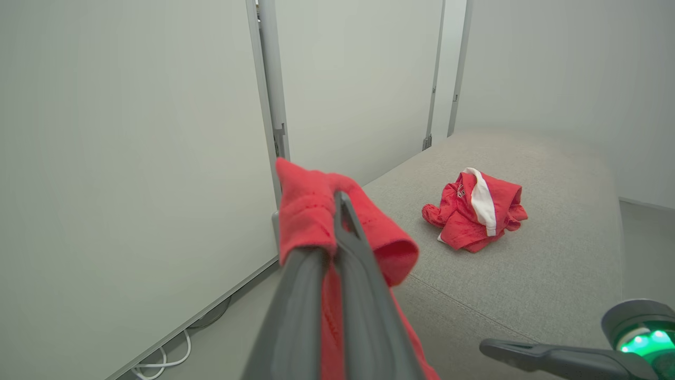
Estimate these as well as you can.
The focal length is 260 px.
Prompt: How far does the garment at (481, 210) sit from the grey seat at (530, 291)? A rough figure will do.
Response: roughly 13cm

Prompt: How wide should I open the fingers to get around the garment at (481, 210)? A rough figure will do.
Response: roughly 15cm

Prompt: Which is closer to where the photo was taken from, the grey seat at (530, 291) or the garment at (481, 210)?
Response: the grey seat

